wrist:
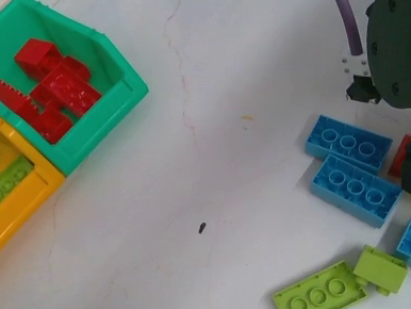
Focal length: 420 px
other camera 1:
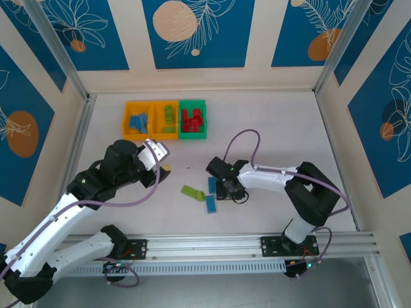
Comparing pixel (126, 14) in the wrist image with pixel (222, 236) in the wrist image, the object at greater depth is pixel (126, 14) in the wrist image.
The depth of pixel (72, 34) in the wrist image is 425 millimeters.
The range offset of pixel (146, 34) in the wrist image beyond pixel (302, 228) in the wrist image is 143 millimeters.
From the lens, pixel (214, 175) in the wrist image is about 395 millimeters away.
